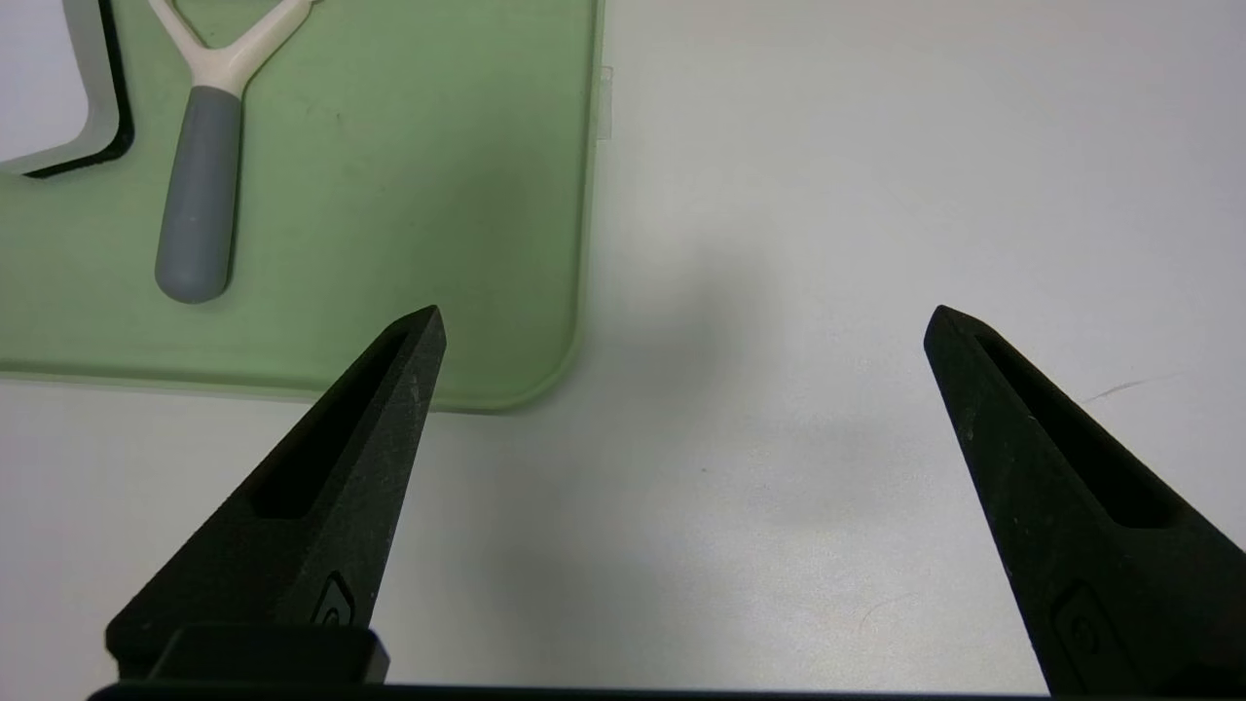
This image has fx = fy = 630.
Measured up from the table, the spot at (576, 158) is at 0.000m.
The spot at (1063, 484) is 0.165m above the table.
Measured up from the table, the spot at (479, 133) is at 0.000m.
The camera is 0.245m above the table.
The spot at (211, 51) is 0.016m above the table.
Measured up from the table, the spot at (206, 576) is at 0.184m.
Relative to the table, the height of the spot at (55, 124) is 0.027m.
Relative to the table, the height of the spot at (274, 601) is 0.186m.
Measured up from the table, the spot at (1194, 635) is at 0.179m.
